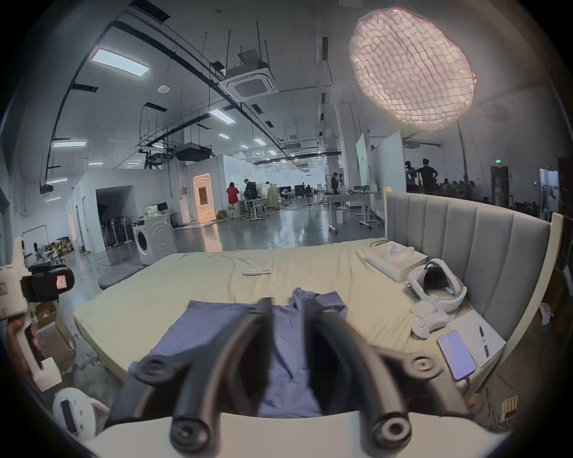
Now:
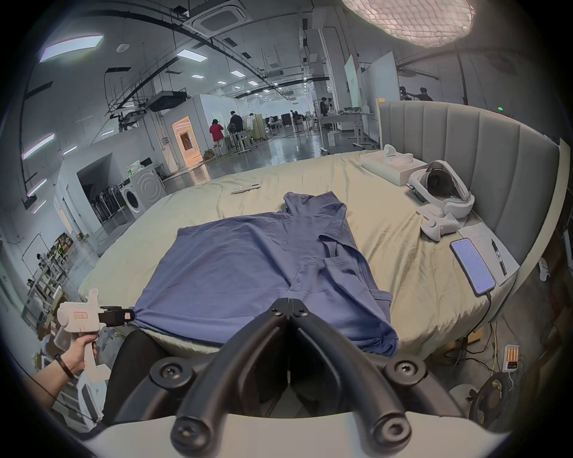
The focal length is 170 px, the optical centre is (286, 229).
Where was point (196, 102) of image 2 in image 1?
[218, 161]
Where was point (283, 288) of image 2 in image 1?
[285, 379]
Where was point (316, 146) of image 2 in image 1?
[324, 222]
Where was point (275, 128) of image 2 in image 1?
[287, 199]
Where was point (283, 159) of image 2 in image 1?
[293, 233]
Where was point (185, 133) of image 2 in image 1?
[204, 188]
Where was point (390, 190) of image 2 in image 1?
[389, 287]
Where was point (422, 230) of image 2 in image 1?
[412, 330]
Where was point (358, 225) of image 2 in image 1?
[356, 326]
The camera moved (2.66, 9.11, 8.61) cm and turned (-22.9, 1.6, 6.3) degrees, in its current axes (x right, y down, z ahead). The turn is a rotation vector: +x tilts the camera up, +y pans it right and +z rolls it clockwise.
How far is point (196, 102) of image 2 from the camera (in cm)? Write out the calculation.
Match in image 1: (218, 161)
Lens distortion: too large to triangulate
Depth by eye ≈ 519.6 cm
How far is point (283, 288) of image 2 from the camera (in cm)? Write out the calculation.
Match in image 1: (285, 379)
Lens distortion: too large to triangulate
Depth by eye ≈ 32.8 cm
